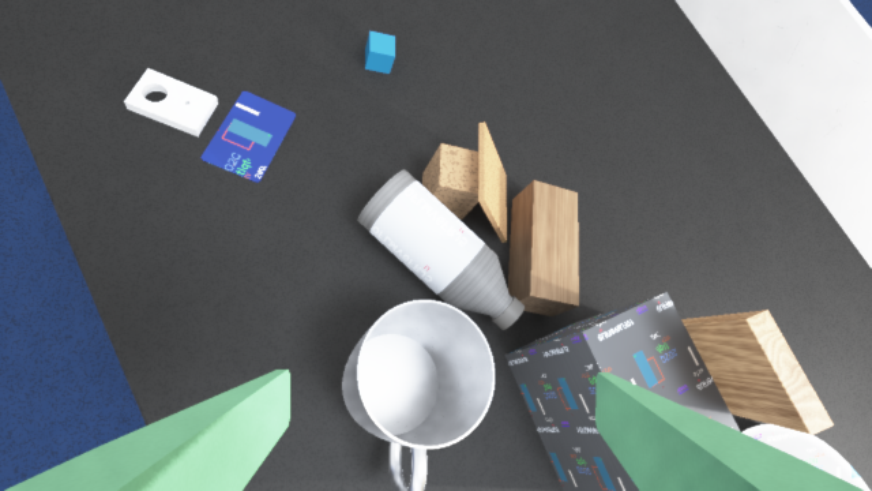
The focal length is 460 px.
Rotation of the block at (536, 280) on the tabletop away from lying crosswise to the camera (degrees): 83°
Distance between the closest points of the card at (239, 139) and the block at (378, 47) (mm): 100 mm
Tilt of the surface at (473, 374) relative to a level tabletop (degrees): 89°
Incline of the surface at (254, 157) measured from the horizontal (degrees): 0°
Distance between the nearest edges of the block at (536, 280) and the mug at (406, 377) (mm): 93 mm
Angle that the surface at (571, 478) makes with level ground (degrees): 90°
